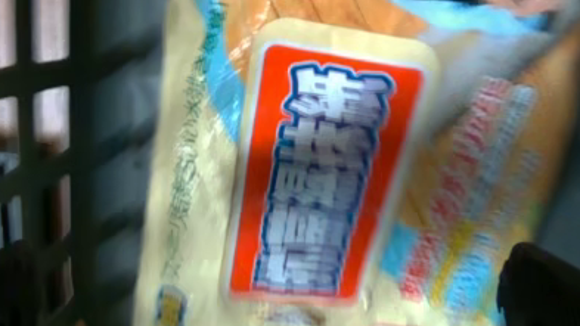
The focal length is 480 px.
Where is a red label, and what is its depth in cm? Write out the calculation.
Pixel: (325, 146)
Edge pixels: (242, 162), (391, 197)
Apparent span = √((391 - 242)² + (197 - 162)²) = 153 px
True span ≈ 4.5 cm
Distance = focal length · true span / apparent span = 480 · 4.5 / 153 = 14.1 cm
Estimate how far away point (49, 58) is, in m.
0.170
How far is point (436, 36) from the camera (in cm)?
12.2
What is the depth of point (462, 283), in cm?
15.1
